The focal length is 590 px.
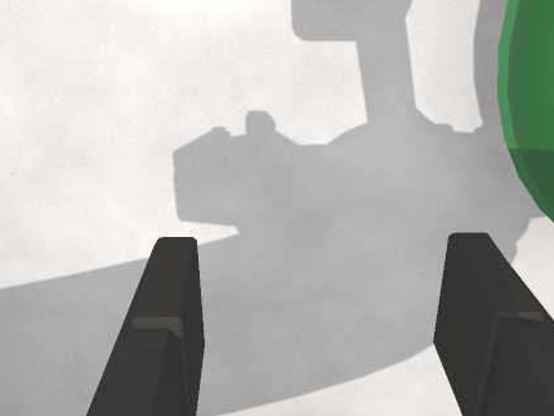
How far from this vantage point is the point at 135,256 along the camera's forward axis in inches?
9.59

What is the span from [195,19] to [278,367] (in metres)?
0.158

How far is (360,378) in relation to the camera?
0.901ft

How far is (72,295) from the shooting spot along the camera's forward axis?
25.1 cm

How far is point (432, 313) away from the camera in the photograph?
0.259m

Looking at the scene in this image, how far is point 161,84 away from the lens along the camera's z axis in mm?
211

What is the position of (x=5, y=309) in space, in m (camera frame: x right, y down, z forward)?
(-0.119, 0.045, 0.254)

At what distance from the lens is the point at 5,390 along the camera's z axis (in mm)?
275

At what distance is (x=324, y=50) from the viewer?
0.207 m

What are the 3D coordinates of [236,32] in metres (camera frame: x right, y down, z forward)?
(-0.014, -0.061, 0.204)

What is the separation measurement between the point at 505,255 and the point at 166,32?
0.162 m

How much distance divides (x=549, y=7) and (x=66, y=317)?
223 mm

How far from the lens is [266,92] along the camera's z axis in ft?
0.701

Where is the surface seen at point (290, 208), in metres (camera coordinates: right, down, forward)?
(0.005, 0.000, 0.235)

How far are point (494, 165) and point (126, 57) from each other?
0.144 m

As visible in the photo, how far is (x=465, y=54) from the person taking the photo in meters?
0.209

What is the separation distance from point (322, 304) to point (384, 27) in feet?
0.388
